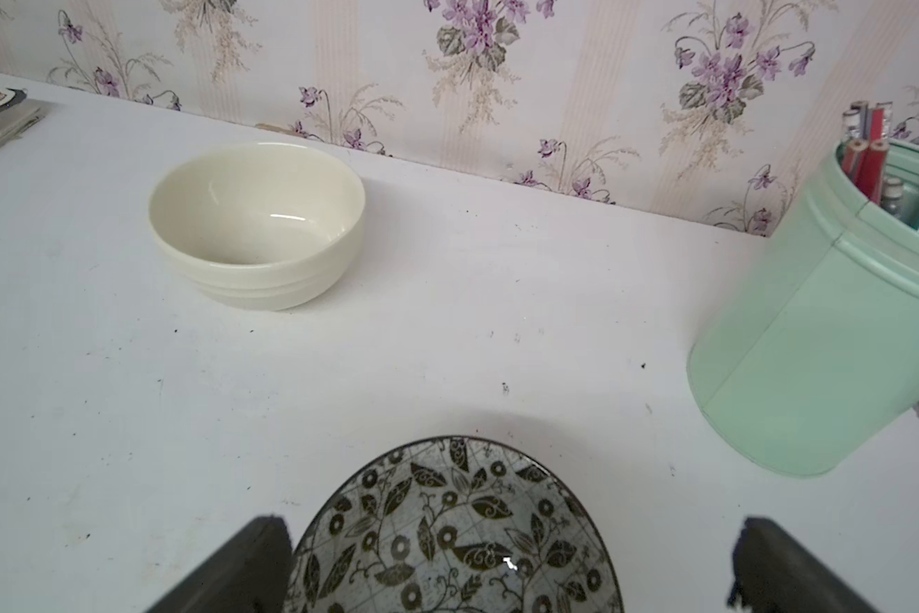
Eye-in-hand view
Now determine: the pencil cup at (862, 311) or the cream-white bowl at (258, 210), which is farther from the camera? the cream-white bowl
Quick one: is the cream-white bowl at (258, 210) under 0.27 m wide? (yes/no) yes
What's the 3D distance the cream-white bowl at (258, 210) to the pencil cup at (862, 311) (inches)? ~14.0 in
